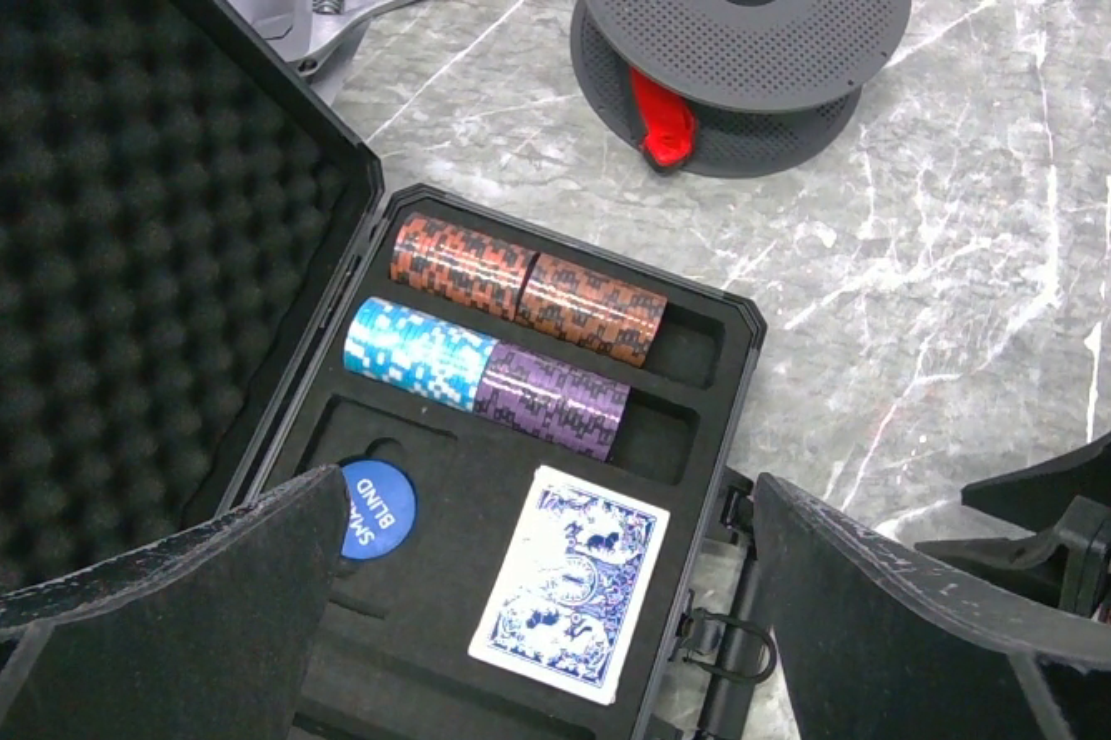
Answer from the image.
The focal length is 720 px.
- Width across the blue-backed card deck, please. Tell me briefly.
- The blue-backed card deck is approximately 2.5 inches in width.
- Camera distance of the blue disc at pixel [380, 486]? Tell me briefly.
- The camera is separated from the blue disc at pixel [380, 486] by 13.2 inches.
